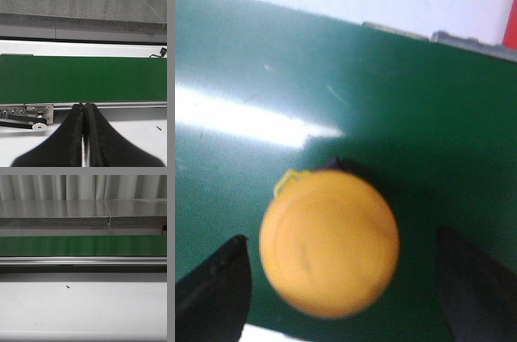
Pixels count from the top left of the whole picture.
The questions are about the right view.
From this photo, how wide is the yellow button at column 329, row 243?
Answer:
Best guess: 0.041 meters.
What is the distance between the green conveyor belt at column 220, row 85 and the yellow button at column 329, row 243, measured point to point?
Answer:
They're about 0.107 meters apart.
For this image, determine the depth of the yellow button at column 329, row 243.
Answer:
0.095 meters.
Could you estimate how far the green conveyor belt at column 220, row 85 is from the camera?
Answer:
Depth: 0.167 meters.
